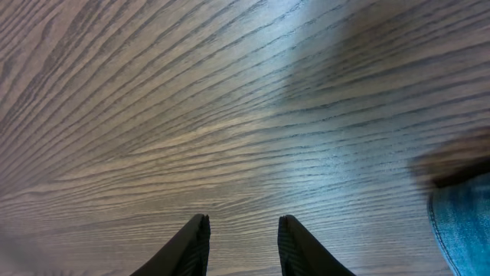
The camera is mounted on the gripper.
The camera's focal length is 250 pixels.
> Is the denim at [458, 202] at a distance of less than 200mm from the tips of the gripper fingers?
yes
